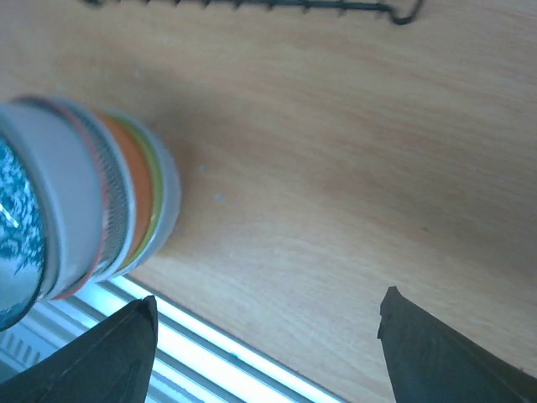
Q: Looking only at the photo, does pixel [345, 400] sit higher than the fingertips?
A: no
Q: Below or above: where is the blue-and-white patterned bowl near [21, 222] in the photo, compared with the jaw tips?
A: above
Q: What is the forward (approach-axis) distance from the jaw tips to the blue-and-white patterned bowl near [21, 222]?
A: about 54 millimeters
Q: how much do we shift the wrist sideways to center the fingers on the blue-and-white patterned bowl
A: 110 millimeters to the left
